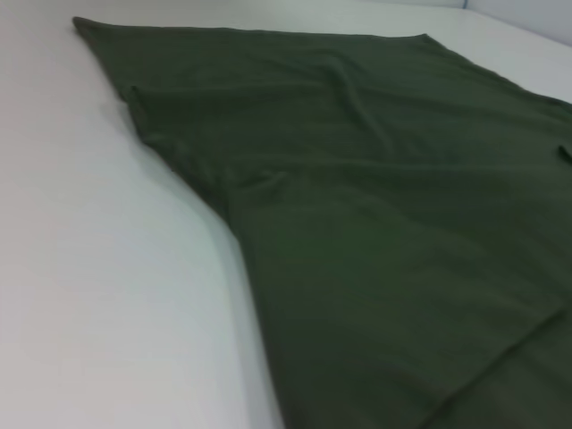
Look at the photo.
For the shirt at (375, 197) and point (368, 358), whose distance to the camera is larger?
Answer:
the shirt at (375, 197)
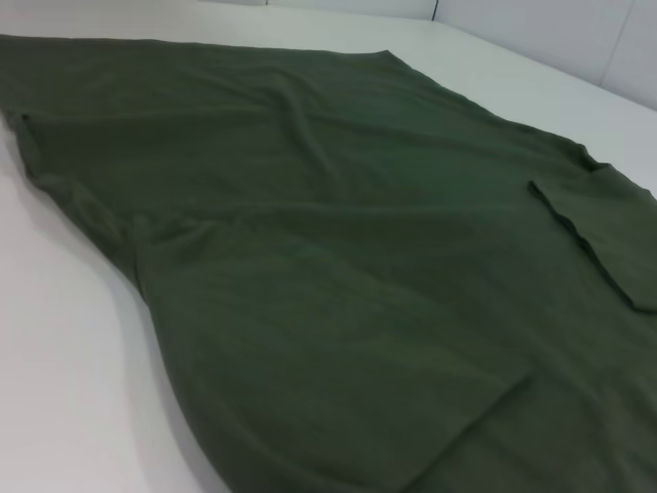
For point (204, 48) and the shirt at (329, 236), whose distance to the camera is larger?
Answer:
point (204, 48)
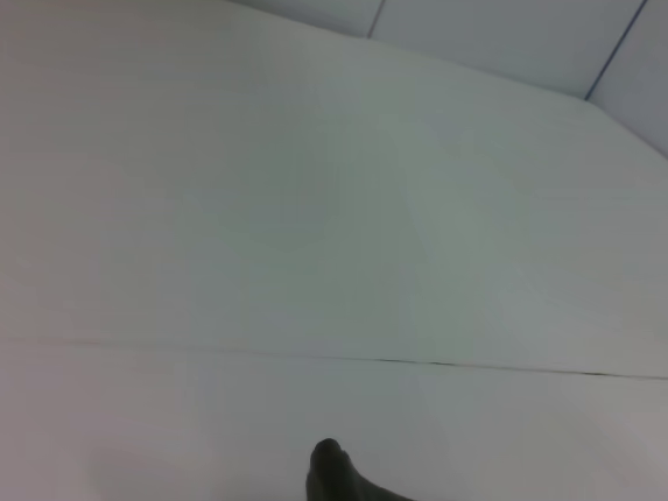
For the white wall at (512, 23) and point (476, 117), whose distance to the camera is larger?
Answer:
the white wall at (512, 23)
